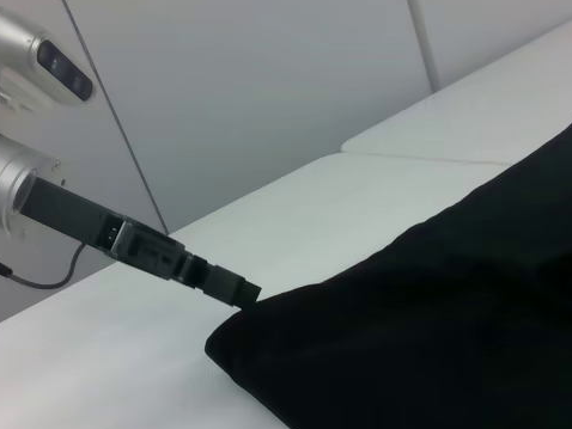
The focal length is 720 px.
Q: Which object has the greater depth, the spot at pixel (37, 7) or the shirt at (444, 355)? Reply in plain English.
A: The spot at pixel (37, 7) is further away.
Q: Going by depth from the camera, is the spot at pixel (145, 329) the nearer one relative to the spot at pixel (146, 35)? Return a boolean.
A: True
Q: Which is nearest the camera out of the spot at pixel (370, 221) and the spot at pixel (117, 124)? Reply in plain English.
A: The closer one is the spot at pixel (370, 221).
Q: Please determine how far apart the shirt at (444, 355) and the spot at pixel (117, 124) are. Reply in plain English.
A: It's about 53.9 centimeters.
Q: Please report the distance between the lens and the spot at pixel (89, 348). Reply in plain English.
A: It's about 58.1 centimeters away.
